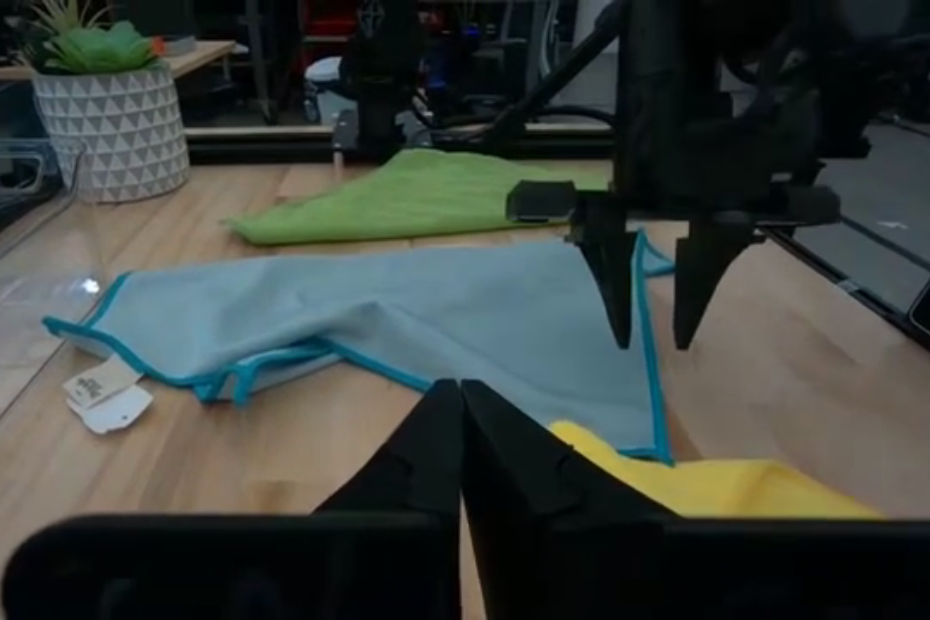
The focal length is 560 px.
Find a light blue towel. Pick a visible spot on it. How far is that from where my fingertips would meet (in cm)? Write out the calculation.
Where the fingertips would meet: at (469, 414), depth: about 11.0 cm
Light blue towel: at (434, 312), depth: about 40.4 cm
Forward = object depth - fingertip depth = 40.4 - 11.0 = 29.4 cm
Right of the fingertips: about 0.2 cm
Down from the fingertips: about -2.2 cm
Straight-line distance = sqrt(forward^2 + right^2 + down^2) = sqrt(29.4^2 + 0.2^2 + (-2.2)^2) = 29.5 cm
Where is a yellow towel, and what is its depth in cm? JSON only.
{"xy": [748, 489], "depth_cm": 26.3}
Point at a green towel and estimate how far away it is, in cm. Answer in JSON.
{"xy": [434, 195], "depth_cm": 58.5}
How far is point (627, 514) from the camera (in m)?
0.058
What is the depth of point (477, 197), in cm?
57.7
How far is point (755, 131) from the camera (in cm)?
25.9
